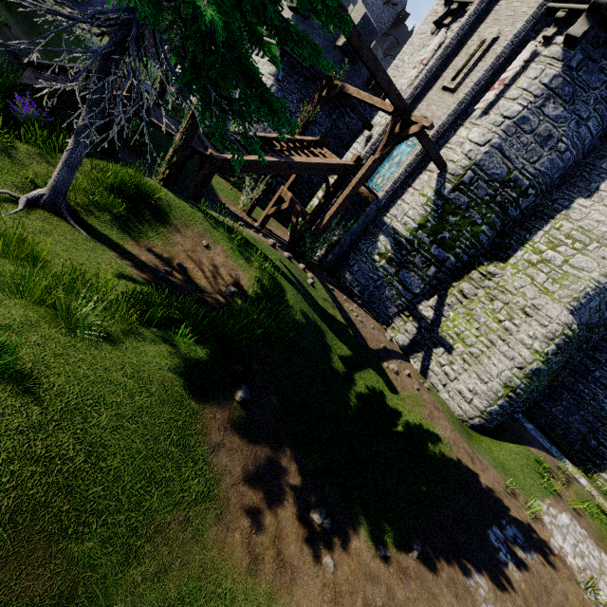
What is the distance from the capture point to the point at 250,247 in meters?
9.49

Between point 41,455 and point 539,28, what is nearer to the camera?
point 41,455

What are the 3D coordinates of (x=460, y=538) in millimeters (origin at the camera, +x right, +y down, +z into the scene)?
(3521, 5266, 6809)

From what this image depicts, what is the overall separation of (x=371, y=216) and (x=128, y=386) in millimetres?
13574

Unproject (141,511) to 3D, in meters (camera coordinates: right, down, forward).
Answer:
(-1.79, 2.31, 3.37)

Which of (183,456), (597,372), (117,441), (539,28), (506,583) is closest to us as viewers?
(117,441)

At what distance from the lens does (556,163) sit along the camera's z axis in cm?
1232

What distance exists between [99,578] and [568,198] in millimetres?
17953

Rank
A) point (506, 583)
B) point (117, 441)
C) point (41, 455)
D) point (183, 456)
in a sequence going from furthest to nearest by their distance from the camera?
1. point (506, 583)
2. point (183, 456)
3. point (117, 441)
4. point (41, 455)

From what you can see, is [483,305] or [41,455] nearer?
[41,455]

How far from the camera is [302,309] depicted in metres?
9.28

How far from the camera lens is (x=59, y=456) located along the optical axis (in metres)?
3.01

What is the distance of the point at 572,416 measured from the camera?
54.0ft

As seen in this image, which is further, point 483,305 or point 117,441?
point 483,305

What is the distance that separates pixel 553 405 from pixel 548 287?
841 centimetres

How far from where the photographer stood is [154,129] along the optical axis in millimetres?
17906

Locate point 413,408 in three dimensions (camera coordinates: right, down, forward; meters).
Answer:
(3.59, 3.44, 9.95)

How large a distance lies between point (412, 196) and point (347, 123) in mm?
9751

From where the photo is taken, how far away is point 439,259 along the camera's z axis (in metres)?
14.2

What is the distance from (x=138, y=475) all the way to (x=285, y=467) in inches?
104

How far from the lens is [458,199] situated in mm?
13266

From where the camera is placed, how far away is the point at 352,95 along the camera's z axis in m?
13.2

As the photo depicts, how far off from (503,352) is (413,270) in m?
5.04
